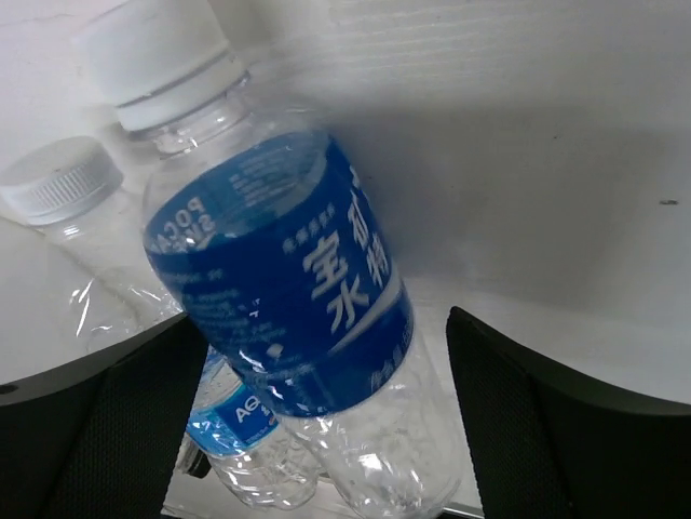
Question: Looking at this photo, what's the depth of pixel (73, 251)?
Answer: 0.226 metres

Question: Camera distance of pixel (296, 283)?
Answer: 0.101 metres

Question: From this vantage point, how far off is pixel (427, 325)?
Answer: 0.184 metres

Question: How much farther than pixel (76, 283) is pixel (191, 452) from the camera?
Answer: 0.136 metres

